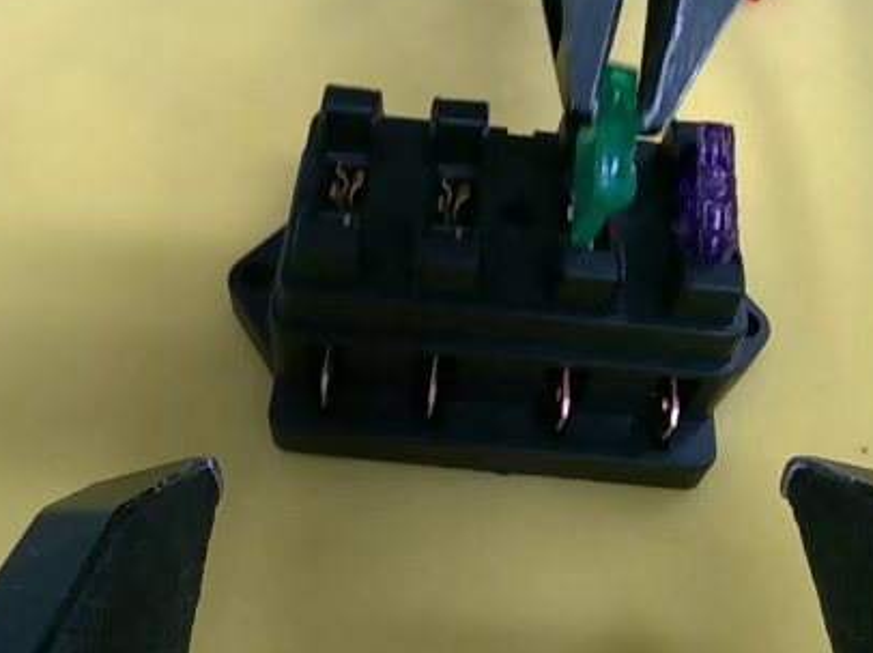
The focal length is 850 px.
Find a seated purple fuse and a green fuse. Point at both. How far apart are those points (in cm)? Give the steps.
Seated purple fuse: at (708, 192), depth ≈ 10.4 cm
Green fuse: at (603, 166), depth ≈ 9.9 cm
Difference across the image ≈ 1.4 cm
Depth difference = 10.4 - 9.9 = 0.5 cm
Total distance = √(difference across the image² + depth difference²) = √(1.4² + 0.5²) = 1.5 cm
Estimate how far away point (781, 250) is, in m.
0.14
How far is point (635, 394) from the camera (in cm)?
11.5
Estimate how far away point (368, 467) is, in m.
0.12
